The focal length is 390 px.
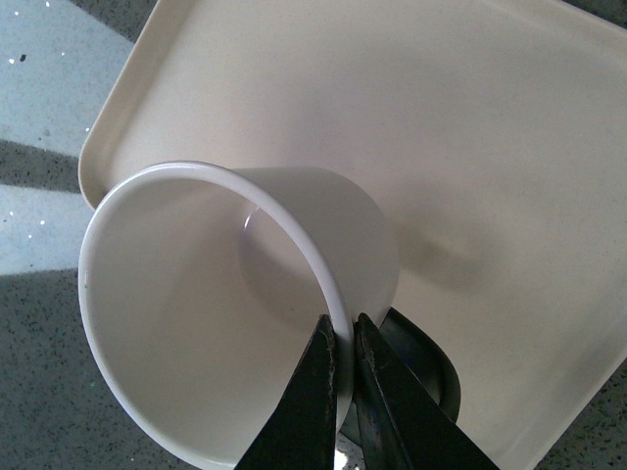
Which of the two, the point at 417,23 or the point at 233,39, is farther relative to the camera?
the point at 233,39

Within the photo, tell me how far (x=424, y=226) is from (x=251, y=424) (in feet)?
0.416

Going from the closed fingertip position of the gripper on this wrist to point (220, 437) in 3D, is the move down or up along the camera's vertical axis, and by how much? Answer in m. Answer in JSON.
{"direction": "down", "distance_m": 0.039}

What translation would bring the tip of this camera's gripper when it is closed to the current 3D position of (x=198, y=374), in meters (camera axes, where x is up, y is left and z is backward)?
(-0.026, 0.050, -0.040)

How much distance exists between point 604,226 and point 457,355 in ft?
0.303

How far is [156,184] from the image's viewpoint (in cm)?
10.6

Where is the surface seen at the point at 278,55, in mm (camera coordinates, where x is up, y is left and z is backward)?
(107, 20, -224)

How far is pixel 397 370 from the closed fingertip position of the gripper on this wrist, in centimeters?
2.5

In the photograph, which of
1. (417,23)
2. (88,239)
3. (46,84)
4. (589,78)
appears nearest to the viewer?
(88,239)

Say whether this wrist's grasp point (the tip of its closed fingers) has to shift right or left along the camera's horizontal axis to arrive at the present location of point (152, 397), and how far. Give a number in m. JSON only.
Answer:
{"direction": "left", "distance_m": 0.060}

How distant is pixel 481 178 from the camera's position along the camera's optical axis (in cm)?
19.5

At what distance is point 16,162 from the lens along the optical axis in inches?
10.88

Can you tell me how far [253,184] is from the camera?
88mm

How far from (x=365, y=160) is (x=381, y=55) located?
0.057 m

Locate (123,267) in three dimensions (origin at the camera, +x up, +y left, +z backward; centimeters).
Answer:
(-0.9, 6.3, -12.8)

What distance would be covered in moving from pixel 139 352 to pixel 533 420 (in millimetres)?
180

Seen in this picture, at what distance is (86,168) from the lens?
0.248m

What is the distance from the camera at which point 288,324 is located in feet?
0.601

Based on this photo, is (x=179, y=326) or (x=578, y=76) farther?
(x=578, y=76)

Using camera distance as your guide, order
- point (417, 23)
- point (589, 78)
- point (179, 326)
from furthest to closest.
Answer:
point (417, 23), point (589, 78), point (179, 326)

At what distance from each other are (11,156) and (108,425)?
7.93 inches

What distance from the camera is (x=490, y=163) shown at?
0.194m

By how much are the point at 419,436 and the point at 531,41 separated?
20.4 centimetres

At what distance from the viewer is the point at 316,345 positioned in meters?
0.084

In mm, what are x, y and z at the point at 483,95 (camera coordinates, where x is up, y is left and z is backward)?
(73, -86, -196)

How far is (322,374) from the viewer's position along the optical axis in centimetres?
7.5
